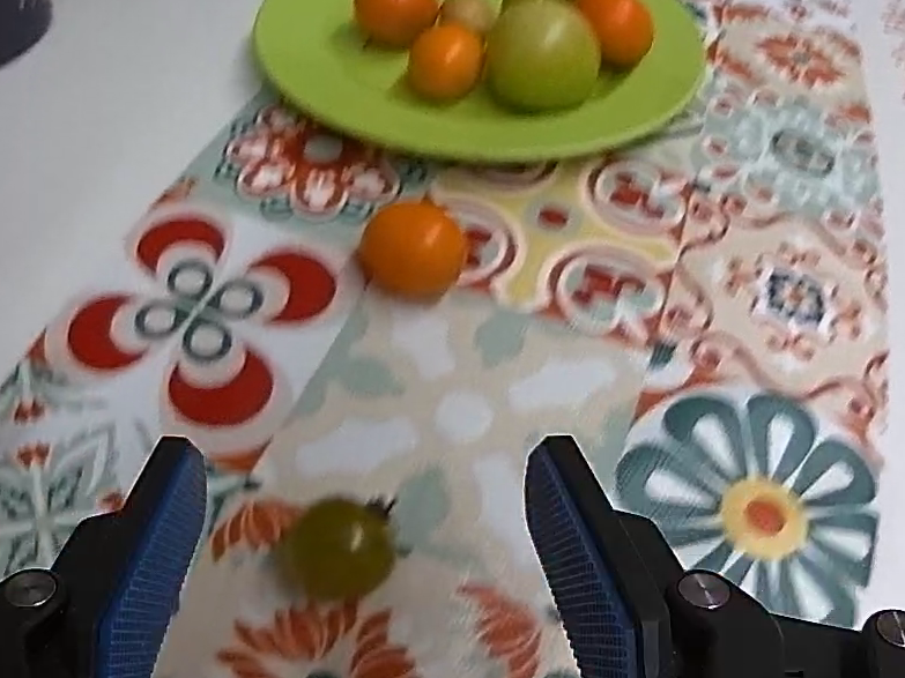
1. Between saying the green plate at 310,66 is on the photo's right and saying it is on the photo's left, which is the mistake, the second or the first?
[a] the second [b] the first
[b]
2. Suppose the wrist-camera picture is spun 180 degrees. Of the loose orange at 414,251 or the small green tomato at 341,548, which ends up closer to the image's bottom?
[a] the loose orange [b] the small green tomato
[a]
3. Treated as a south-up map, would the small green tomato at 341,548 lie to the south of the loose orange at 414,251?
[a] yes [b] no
[b]
